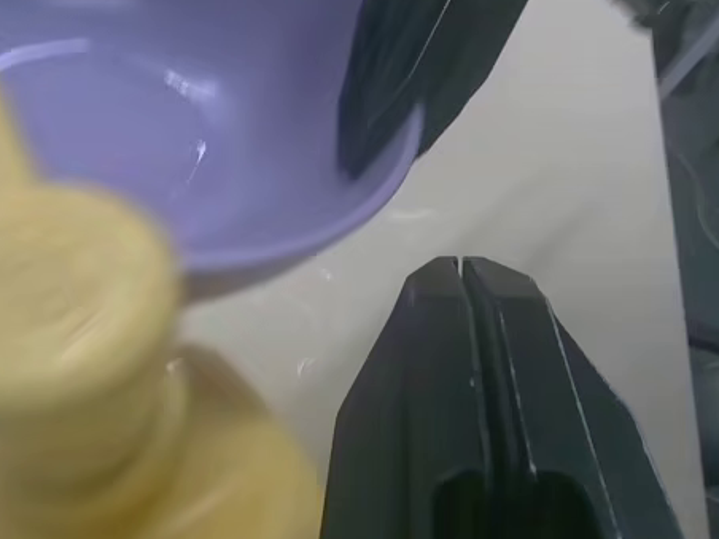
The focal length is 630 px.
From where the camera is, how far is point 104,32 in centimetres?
18.0

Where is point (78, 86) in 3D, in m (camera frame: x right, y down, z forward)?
(-0.076, -0.050, 0.172)

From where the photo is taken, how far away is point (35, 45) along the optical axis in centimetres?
17.2

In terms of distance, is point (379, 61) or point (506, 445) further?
point (379, 61)

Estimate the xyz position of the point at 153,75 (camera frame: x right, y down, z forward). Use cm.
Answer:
(-5.9, -5.6, 18.2)

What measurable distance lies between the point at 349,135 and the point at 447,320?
0.092m

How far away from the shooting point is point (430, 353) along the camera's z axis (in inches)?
2.69

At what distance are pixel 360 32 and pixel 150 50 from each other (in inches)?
2.77

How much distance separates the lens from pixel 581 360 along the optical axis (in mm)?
68

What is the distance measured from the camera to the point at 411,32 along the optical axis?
139mm

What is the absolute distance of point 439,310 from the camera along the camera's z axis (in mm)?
75

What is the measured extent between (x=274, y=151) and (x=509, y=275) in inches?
4.58

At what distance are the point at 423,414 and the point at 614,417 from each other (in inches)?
0.79

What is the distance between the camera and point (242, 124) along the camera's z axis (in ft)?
0.618

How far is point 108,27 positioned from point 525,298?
15.7 centimetres

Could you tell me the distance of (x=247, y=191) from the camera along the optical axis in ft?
0.574

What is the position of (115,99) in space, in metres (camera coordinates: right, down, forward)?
(-0.067, -0.047, 0.175)

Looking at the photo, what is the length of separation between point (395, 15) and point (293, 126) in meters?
0.054

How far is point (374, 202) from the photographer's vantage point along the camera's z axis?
0.131 meters
